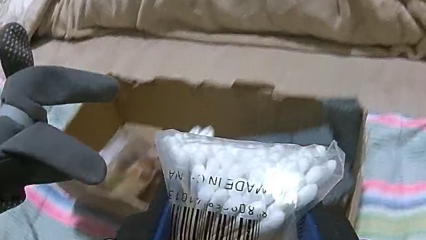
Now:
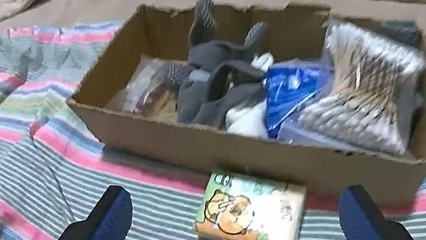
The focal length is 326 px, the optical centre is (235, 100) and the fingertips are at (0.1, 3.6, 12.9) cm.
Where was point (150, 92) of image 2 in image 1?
[118, 162]
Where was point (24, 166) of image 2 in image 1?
[6, 214]
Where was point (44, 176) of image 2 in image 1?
[23, 225]
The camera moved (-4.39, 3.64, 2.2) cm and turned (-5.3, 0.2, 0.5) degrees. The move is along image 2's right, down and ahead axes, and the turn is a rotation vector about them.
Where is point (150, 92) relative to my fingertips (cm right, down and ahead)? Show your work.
Same point in image 1: (118, 162)
Lens distortion: too large to triangulate
Depth by eye ≈ 25.1 cm
Right of the camera ≈ -6.7 cm
Down from the camera ≈ -0.7 cm
Offset = (right, down, depth) − fingertips = (-6.7, -0.7, 25.1) − (0.1, 3.6, 12.9) = (-6.8, -4.3, 12.2) cm
Between the fingers? no
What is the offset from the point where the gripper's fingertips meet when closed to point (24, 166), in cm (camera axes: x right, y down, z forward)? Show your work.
Same point in image 1: (6, 214)
Lens distortion: too large to triangulate
Depth by eye ≈ 24.8 cm
Right of the camera ≈ -19.2 cm
Down from the camera ≈ 5.9 cm
Offset = (right, down, depth) − fingertips = (-19.2, 5.9, 24.8) − (0.1, 3.6, 12.9) = (-19.3, 2.3, 11.9) cm
Between the fingers? no
